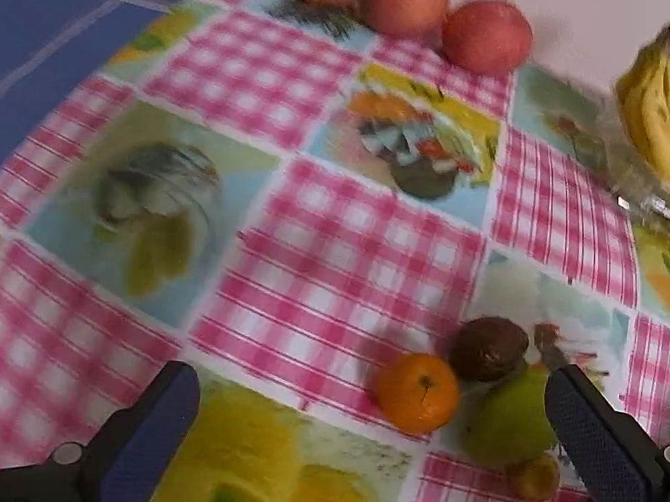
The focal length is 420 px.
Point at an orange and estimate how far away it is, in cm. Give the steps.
Pixel: (416, 388)
Endpoints: (387, 418), (450, 368)
Size in pixels = √((450 - 387)² + (418 - 368)²) = 80 px
Real size ≈ 3.5 cm
Distance from the camera = focal length × real size / size in pixels = 420 × 3.5 / 80 = 18.4 cm
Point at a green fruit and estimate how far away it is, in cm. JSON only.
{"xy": [511, 430], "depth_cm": 16.5}
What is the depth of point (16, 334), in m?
0.15
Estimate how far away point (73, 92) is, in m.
0.23
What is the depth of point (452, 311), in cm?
22.0
